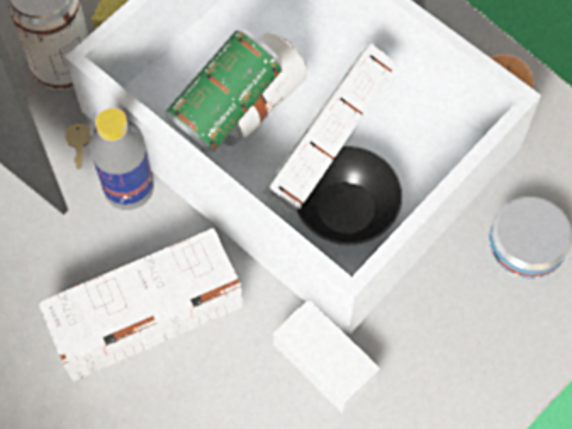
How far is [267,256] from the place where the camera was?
126.6 centimetres

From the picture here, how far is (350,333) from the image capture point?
1.27 meters

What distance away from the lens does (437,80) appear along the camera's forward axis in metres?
1.35

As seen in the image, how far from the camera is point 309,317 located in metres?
1.23

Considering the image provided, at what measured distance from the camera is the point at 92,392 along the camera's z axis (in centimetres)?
124.4

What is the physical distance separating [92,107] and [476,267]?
455 mm

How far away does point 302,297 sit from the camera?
1280mm

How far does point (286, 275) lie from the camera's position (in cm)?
126.6

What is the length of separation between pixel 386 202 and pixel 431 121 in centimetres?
12.4

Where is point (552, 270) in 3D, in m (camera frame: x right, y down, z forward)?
(0.284, 0.060, 1.283)

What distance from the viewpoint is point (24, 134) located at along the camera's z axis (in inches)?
42.71

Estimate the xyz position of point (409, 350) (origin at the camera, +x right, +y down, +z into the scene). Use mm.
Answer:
(129, 142, 1262)
